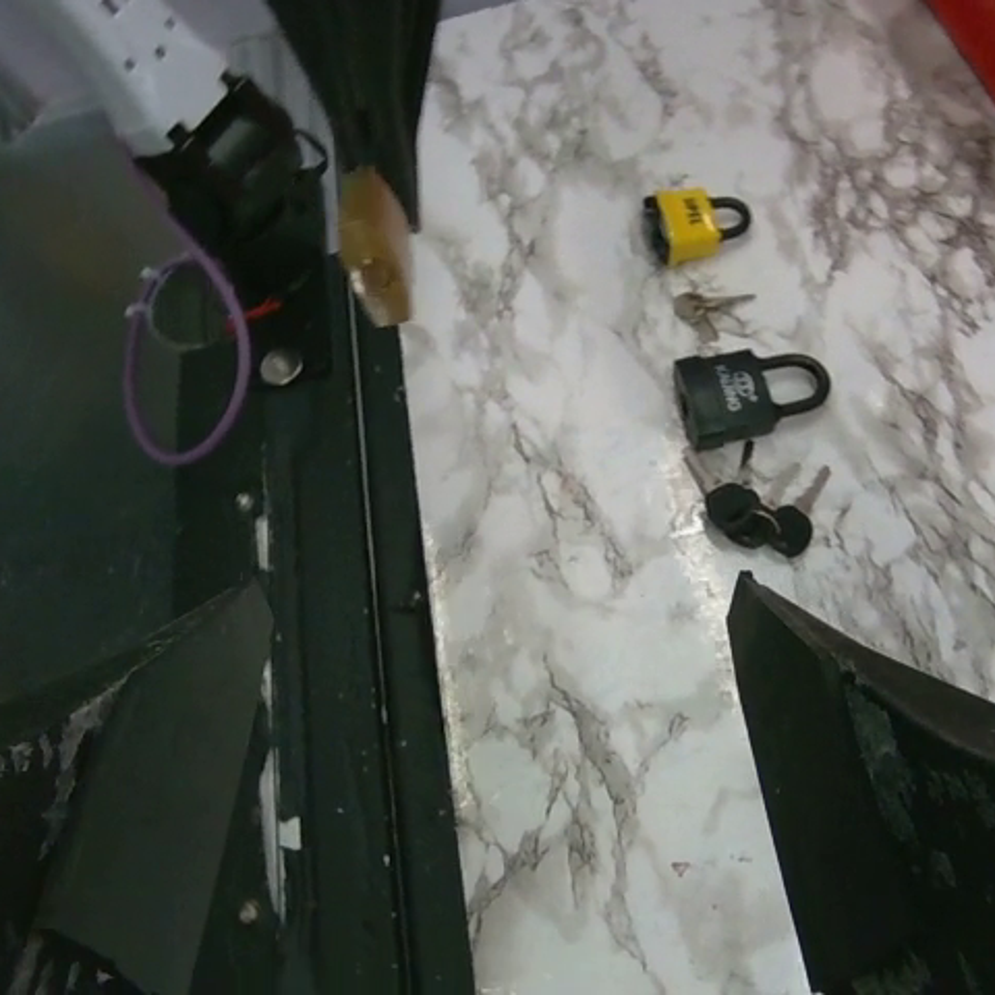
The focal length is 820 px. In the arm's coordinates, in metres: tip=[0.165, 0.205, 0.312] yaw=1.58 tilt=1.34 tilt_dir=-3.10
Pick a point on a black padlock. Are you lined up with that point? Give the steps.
Black padlock: pixel (749, 394)
Going straight down, the gripper lands at: (603, 804)
Gap right in the picture ≈ 0.098 m
Gap up in the picture ≈ 0.218 m
Picture right, in the arm's axes = (cos(yaw), sin(yaw)) = (cos(1.58), sin(1.58)) = (-0.009, 1.000)
Picture up, in the arm's axes = (-sin(yaw), cos(yaw)) = (-1.000, -0.009)
Move = gap right * picture right + gap up * picture up = 0.098 * (-0.009, 1.000) + 0.218 * (-1.000, -0.009) = (-0.219, 0.096) m
Goal = tip + move = (0.165, 0.205) + (-0.219, 0.096) = (-0.054, 0.301) m
Distance to move = sqrt((-0.219)^2 + 0.096^2) = 0.239 m
Lined up (within 0.02 m)? 0.239 >= 0.02, so no
